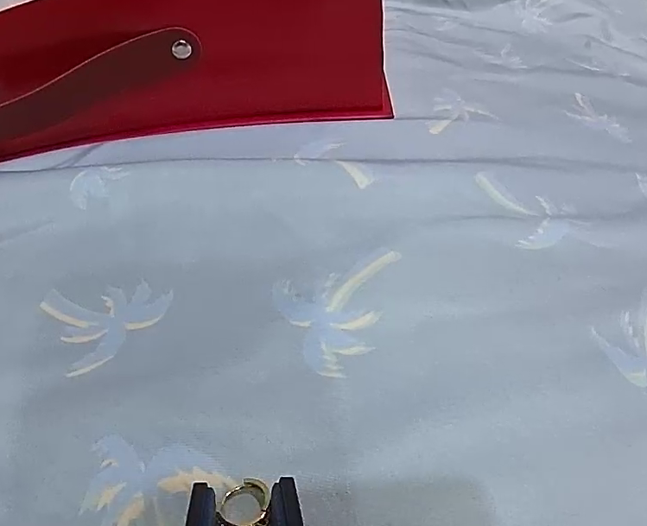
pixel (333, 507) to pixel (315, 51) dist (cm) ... 20.7
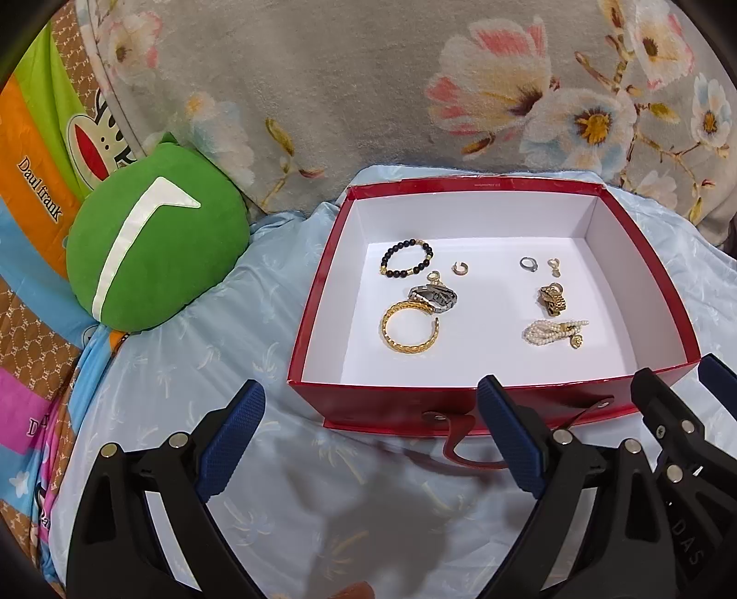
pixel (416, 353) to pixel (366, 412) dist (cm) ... 9.2
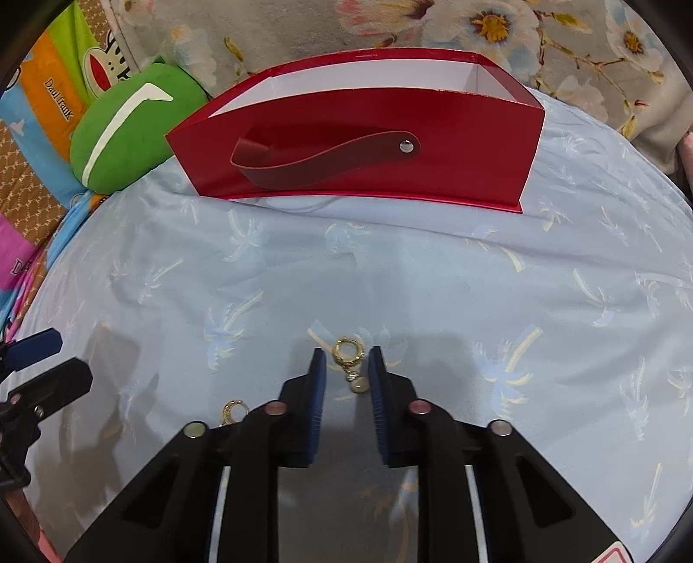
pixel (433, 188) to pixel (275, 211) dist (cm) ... 12.6
